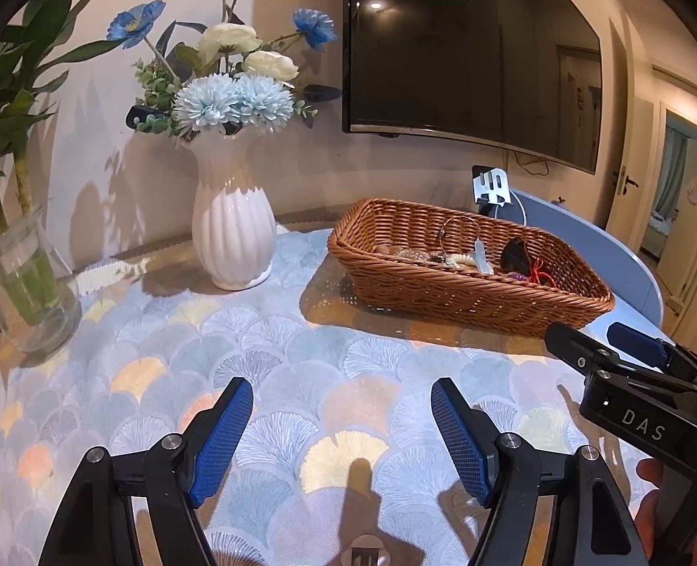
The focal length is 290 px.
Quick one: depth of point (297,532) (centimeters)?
approximately 11.4 cm
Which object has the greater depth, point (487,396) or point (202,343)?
point (202,343)
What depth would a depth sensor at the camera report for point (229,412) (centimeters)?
approximately 8.9 cm
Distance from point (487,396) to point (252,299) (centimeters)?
approximately 24.0 cm
